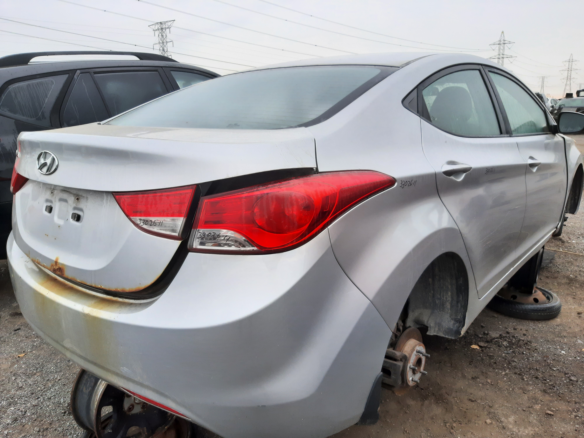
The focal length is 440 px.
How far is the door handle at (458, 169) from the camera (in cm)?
152.9
